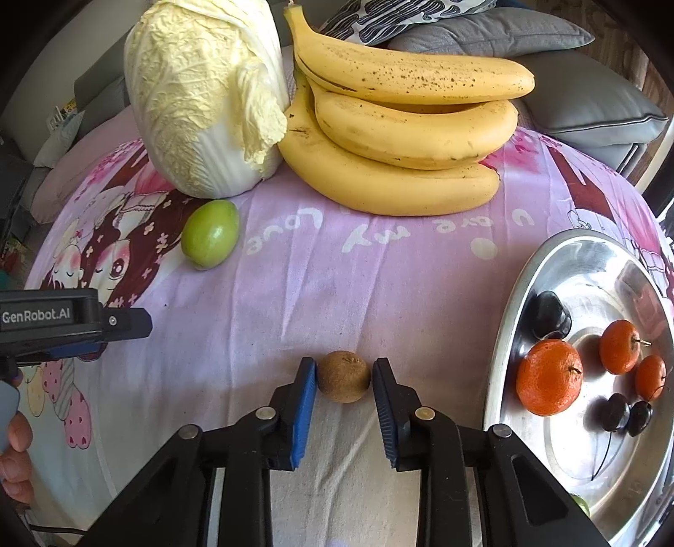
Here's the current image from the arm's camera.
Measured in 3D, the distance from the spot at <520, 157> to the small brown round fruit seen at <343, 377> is 27.1 centimeters.
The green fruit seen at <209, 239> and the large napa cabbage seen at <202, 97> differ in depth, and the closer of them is the large napa cabbage.
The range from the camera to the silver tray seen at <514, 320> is 9.9 centimeters.
